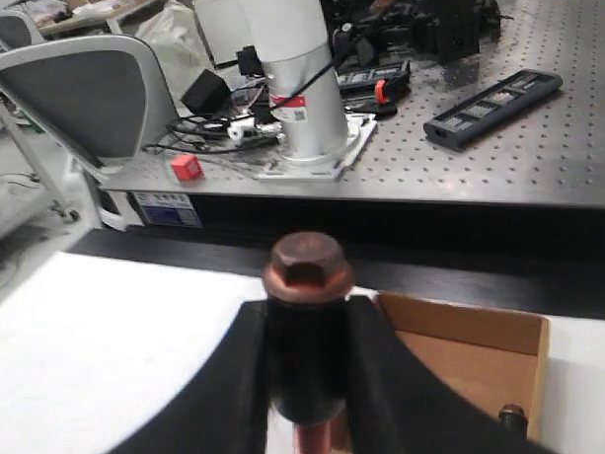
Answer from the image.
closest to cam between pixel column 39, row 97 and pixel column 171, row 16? pixel column 39, row 97
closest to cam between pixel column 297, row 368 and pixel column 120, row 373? pixel column 297, row 368
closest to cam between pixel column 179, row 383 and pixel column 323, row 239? pixel column 323, row 239
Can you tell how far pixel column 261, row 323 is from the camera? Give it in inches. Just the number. 4.4
